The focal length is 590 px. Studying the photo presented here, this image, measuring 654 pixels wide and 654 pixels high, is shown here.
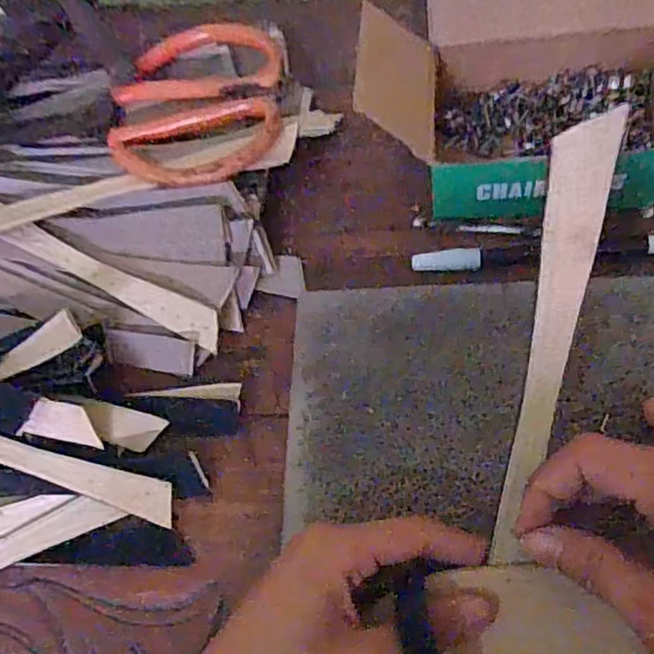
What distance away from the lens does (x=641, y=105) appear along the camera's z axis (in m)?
0.331

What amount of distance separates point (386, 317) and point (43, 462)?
0.629 feet

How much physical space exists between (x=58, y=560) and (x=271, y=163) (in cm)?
23.9

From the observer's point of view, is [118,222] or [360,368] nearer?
[360,368]

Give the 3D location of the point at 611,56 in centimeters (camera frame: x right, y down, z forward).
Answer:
(14.9, -13.5, 33.2)

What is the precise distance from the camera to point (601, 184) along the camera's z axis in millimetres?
193

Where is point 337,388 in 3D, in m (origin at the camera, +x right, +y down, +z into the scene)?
(0.006, 0.033, 0.306)

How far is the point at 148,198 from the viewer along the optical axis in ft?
1.168

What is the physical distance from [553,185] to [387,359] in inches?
5.30

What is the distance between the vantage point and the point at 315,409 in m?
0.303

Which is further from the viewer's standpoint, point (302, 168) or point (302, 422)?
point (302, 168)

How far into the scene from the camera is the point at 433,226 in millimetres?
346

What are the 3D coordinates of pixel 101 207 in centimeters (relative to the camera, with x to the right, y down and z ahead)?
(-12.0, -6.0, 36.6)

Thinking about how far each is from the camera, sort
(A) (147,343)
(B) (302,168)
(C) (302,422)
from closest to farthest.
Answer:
(C) (302,422)
(A) (147,343)
(B) (302,168)

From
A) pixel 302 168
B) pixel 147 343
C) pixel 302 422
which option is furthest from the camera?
pixel 302 168

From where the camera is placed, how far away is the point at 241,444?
0.321 meters

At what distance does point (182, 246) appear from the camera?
0.348 meters

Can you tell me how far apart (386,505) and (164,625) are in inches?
5.30

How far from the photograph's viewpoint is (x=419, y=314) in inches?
12.36

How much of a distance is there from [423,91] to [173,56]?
155 millimetres

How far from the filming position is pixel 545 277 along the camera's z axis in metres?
0.200

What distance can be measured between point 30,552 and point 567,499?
0.273 metres
